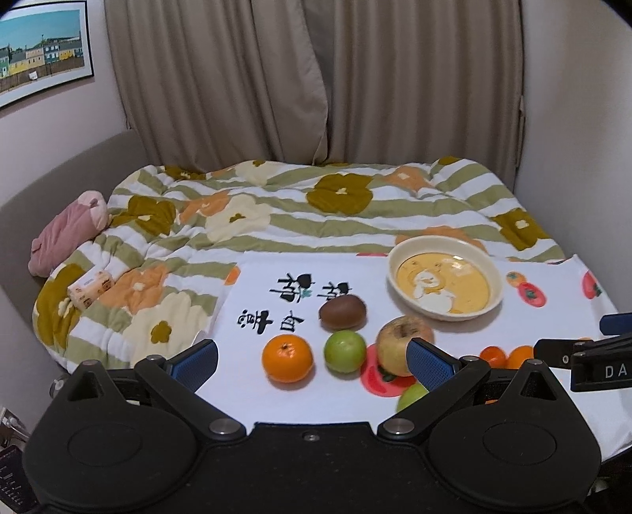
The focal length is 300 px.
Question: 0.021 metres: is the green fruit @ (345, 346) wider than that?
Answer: yep

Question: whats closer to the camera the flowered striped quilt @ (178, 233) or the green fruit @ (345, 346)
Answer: Going with the green fruit.

